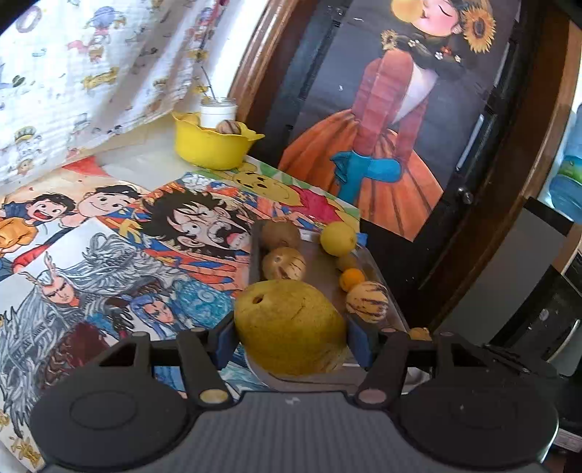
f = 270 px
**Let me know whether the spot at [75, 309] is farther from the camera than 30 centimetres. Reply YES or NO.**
NO

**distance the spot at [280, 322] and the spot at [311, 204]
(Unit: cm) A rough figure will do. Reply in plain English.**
Approximately 52 centimetres.

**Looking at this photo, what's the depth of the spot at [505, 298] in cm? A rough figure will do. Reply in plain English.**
It's about 54 centimetres away.

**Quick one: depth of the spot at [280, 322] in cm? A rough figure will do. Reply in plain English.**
Around 11 centimetres.

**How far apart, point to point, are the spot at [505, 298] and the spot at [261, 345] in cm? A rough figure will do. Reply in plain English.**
72 centimetres or so.

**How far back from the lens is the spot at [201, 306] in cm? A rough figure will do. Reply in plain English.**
The camera is 25 centimetres from the spot at [201, 306].

